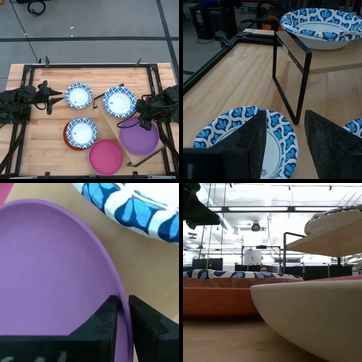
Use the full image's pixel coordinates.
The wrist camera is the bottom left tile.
lateral move to align with the shelf board at (175, 268) = 1.6 inches right
fingers to the shelf board at (175, 268) forward along the approach axis = 0.8 inches
Camera frame vertical offset sign from the tool axis for the shelf board at (175, 268) = up
